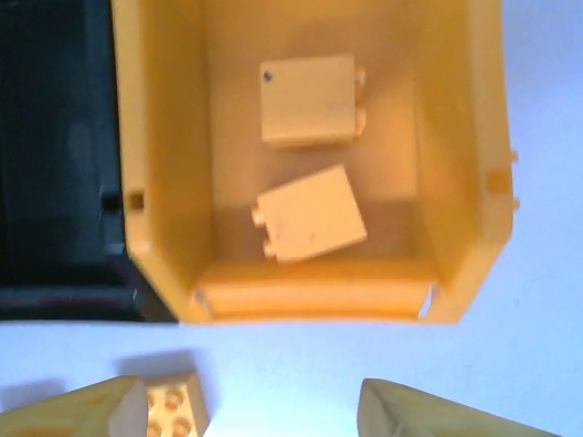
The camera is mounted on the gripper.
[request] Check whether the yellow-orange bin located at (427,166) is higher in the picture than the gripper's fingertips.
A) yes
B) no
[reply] A
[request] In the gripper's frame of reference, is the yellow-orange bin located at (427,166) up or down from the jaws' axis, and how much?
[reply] Up 0.019 meters.
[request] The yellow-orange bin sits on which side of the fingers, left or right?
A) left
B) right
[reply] B
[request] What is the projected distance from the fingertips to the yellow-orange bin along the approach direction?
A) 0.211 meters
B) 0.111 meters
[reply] B
